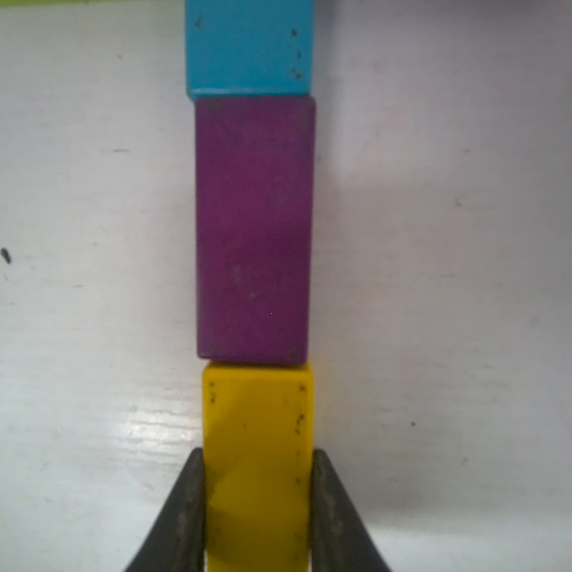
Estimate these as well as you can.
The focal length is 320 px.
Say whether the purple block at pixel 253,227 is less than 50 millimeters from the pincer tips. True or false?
false
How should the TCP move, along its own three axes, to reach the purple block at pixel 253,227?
left: 1 millimeter, then up: 65 millimeters, then forward: 11 millimeters
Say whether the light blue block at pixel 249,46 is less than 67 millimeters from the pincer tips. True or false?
false
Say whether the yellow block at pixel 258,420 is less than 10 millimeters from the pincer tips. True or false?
false
